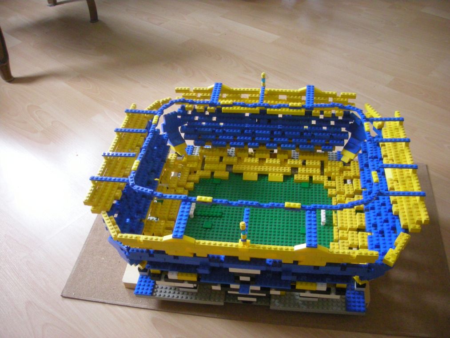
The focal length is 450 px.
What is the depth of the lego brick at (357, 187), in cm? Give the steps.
Opposite edges: (355, 178), (358, 194)
True size ~ 3.4 cm
Apparent size = sqrt((358 - 355)**2 + (194 - 178)**2) = 16 px
Distance = focal length * true size / apparent size = 450 * 3.4 / 16 = 95.6 cm
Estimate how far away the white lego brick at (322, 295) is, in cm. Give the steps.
Opposite edges: (299, 295), (340, 295)
True size ~ 6.7 cm
Apparent size = 340 - 299 = 41 px
Distance = focal length * true size / apparent size = 450 * 6.7 / 41 = 73.5 cm
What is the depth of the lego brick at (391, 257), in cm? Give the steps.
Opposite edges: (398, 250), (388, 266)
True size ~ 2.7 cm
Apparent size = sqrt((398 - 388)**2 + (266 - 250)**2) = 19 px
Distance = focal length * true size / apparent size = 450 * 2.7 / 19 = 63.9 cm
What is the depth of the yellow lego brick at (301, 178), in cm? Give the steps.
Opposite edges: (293, 178), (309, 178)
True size ~ 3.4 cm
Apparent size = 309 - 293 = 16 px
Distance = focal length * true size / apparent size = 450 * 3.4 / 16 = 95.6 cm
